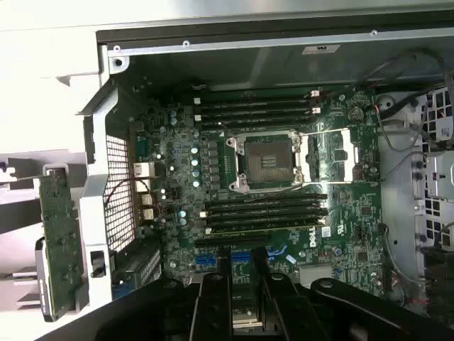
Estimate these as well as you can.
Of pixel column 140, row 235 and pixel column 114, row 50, pixel column 140, row 235 is lower.
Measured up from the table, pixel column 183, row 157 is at 1.7 cm.
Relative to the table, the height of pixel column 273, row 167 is 1.7 cm.
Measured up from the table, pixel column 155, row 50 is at 16.4 cm.
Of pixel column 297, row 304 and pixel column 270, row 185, pixel column 270, row 185 is lower.
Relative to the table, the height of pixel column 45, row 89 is 0.0 cm.
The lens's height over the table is 36.7 cm.
